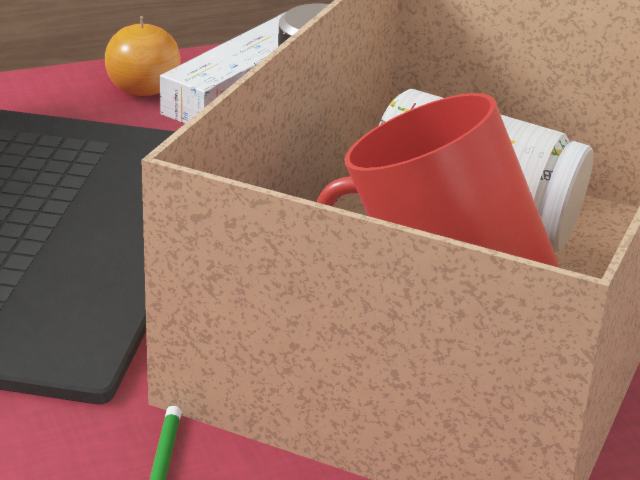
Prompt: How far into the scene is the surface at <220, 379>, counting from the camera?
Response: 0.814 m.

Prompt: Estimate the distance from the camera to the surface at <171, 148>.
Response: 0.779 m.

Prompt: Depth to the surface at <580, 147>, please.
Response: 0.888 m.

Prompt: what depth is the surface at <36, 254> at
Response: 0.962 m.

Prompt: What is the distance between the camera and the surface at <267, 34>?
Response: 1.233 m.

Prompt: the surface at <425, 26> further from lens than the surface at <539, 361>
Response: Yes.

